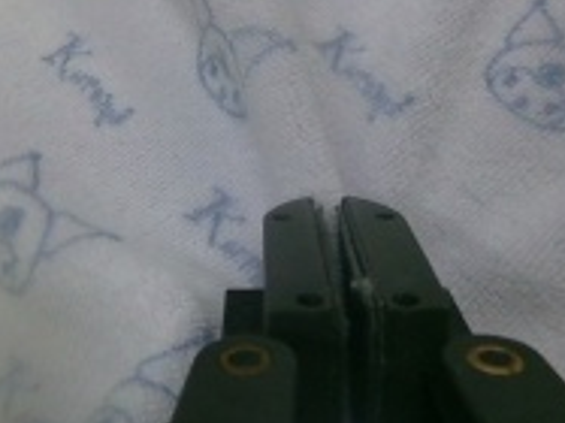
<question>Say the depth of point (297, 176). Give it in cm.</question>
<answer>around 12.1 centimeters</answer>
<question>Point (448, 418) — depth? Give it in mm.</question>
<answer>around 69 millimeters</answer>
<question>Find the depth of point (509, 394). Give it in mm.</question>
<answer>around 65 millimeters</answer>
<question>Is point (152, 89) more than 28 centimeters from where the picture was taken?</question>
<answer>no</answer>
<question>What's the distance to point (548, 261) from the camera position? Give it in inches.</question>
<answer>around 4.0 inches</answer>
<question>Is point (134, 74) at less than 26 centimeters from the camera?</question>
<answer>yes</answer>
